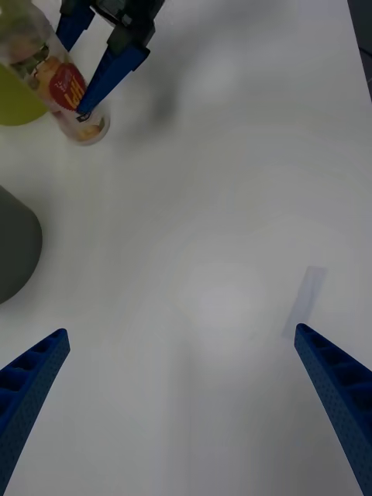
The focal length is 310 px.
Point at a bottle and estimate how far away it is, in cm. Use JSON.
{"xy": [27, 42], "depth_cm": 29.5}
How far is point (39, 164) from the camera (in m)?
0.447
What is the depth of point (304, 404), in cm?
28.2
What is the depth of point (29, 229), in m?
0.383
